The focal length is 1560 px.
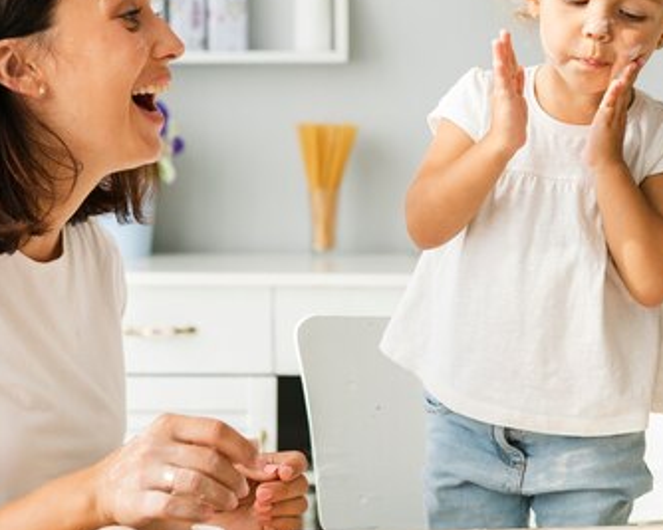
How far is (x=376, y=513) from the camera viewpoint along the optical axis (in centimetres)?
207

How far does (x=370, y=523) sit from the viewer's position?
2069mm

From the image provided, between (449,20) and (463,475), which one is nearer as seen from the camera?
(463,475)

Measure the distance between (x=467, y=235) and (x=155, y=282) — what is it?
124 cm

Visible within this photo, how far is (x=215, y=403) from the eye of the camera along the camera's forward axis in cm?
307

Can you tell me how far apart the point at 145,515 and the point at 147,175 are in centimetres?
76

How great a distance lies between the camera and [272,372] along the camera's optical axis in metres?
3.08

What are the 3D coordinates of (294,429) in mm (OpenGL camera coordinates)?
(-80, -358, -3387)

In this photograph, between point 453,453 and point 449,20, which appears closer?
point 453,453

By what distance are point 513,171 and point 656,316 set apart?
0.25 meters

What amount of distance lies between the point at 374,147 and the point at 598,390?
184 cm

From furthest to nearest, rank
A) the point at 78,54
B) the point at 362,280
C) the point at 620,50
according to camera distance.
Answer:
the point at 362,280 → the point at 620,50 → the point at 78,54

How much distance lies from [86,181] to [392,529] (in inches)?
32.0

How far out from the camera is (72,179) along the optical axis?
4.71 feet

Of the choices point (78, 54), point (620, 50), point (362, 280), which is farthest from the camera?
point (362, 280)

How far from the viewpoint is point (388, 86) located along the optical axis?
3635 mm

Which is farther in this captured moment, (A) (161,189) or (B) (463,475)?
(A) (161,189)

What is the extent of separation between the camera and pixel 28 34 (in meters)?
1.39

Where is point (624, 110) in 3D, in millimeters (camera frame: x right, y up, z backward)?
(340, 180, -1821)

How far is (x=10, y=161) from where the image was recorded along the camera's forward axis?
138cm

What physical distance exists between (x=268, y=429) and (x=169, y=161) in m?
0.79

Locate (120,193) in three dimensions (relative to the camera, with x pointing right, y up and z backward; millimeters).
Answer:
(-231, 78, -1691)

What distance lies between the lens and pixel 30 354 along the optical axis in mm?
1350
